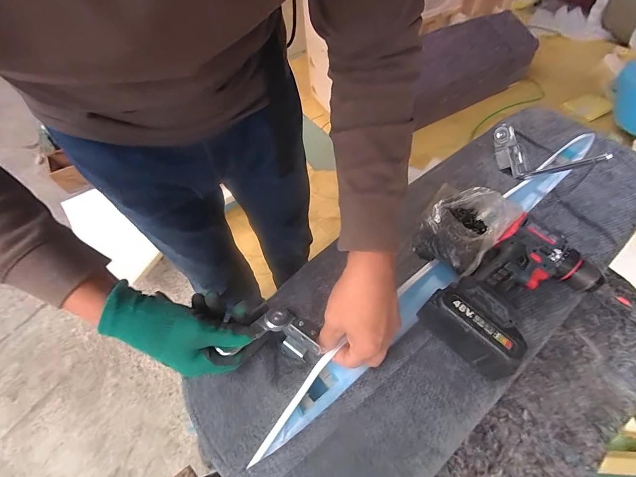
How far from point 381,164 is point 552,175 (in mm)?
432

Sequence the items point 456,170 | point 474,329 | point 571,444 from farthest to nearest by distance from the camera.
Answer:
1. point 456,170
2. point 571,444
3. point 474,329

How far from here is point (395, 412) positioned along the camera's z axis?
1.215 ft

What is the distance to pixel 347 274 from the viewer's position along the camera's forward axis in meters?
0.34

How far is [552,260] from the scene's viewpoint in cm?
42.5

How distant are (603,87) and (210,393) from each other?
2.36 meters

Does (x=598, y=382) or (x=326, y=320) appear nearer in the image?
(x=326, y=320)

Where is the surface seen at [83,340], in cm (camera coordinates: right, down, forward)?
(-87.0, 38.2, 119.1)

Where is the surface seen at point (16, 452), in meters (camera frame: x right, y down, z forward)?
(-0.952, 0.679, 1.005)

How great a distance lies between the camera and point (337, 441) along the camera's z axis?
35.9cm

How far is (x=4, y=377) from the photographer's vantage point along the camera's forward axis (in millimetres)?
1130

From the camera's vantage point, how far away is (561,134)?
0.63 m

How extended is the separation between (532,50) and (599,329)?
1.90 metres

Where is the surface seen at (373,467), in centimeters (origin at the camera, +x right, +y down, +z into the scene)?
(6.3, 25.6, 34.3)

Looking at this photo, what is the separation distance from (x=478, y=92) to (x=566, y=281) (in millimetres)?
1659

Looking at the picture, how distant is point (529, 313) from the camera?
425mm

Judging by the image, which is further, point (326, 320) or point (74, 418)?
point (74, 418)

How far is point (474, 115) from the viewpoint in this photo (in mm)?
1760

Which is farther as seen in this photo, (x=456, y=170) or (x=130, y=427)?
(x=130, y=427)

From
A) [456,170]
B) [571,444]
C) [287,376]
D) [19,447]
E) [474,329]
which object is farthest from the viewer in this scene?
[19,447]

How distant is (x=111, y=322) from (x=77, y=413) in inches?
42.48

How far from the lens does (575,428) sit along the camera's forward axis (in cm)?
45.0

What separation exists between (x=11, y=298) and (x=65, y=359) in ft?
1.34
